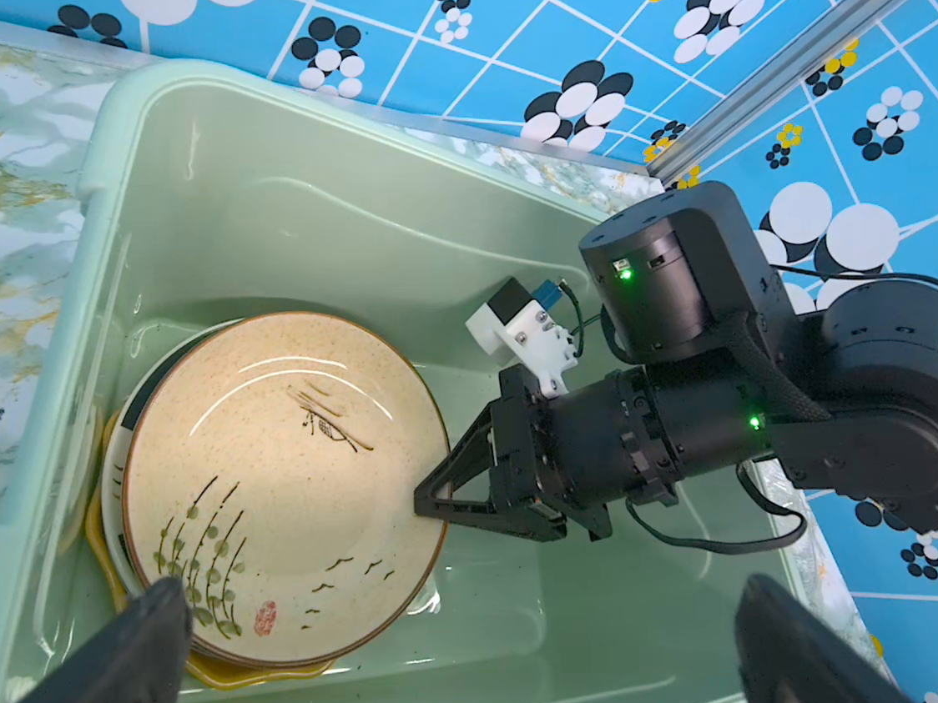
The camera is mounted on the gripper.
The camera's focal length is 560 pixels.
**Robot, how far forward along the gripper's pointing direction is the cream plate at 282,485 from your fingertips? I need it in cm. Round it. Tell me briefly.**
Estimated 18 cm.

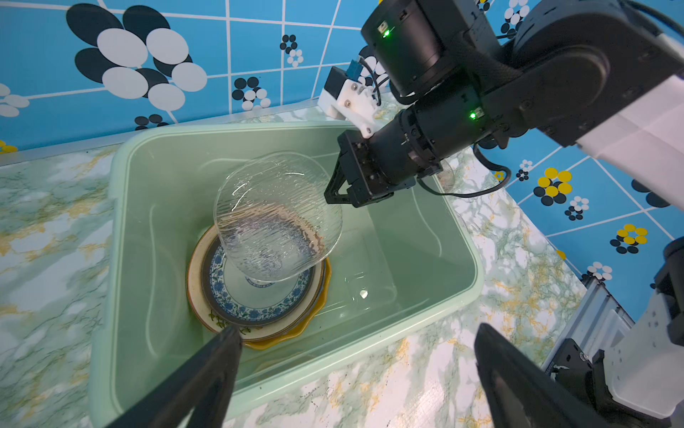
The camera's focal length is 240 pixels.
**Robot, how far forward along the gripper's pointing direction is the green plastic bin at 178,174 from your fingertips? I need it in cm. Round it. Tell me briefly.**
Estimated 20 cm.

